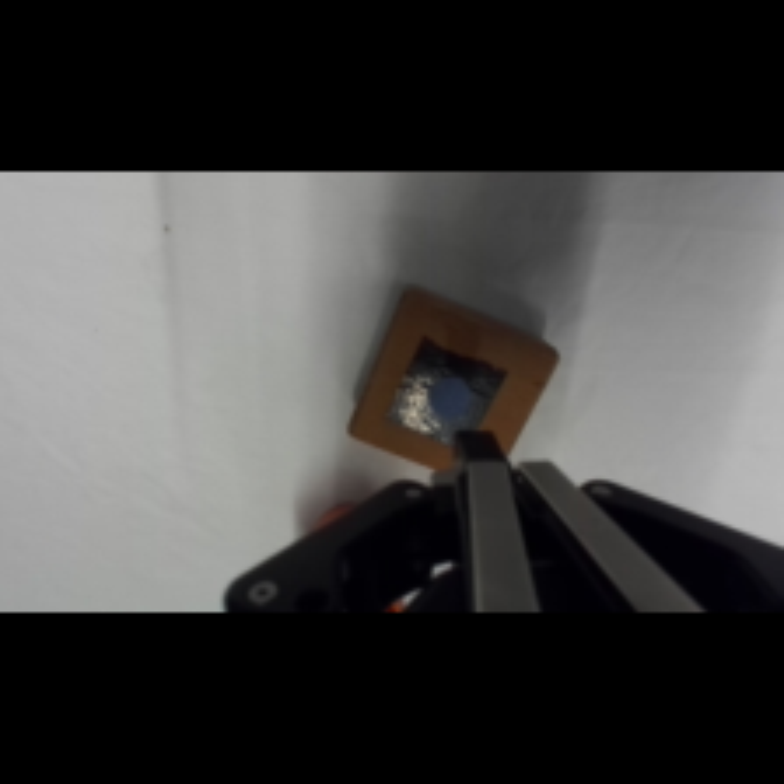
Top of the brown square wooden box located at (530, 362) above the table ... 3.6 cm
